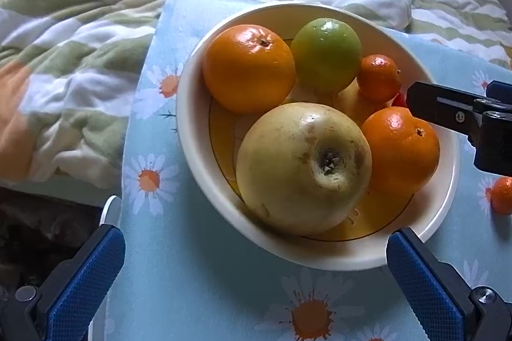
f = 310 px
A gripper closing on the green apple seen at (303, 166) needs an opening of about six centimetres.
Of the green apple seen at (303, 166) and the green fruit seen at (325, 48), nearest the camera position is the green apple.
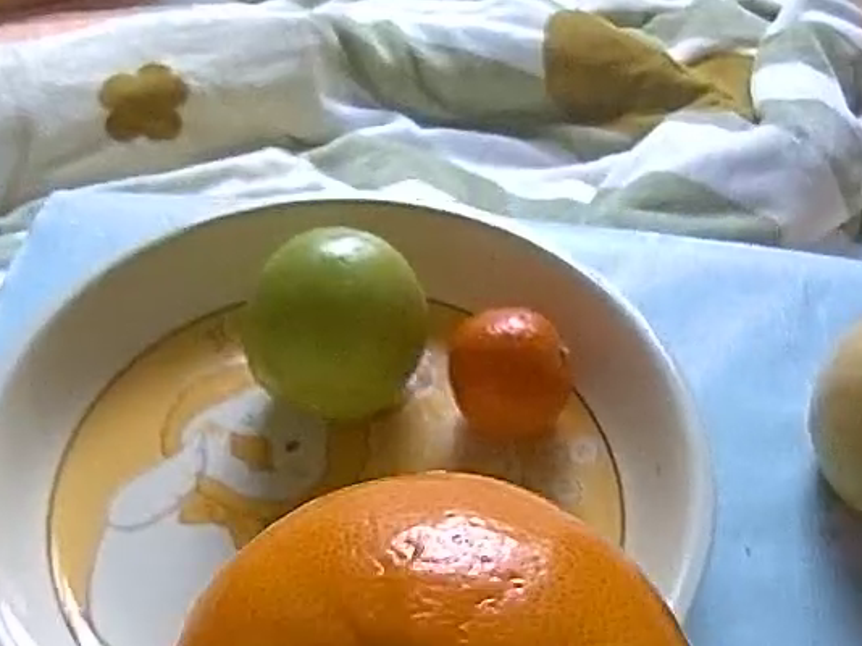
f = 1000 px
A gripper closing on the green fruit seen at (330, 328) needs an opening of about five centimetres.
